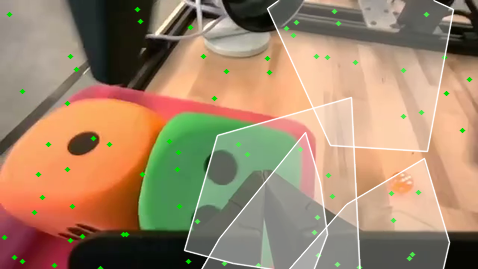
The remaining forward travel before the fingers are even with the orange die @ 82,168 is 2 cm.
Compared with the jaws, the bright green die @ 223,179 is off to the left.
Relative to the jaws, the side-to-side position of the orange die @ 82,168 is 10 cm left.
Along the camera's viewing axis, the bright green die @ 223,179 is 12 cm out.
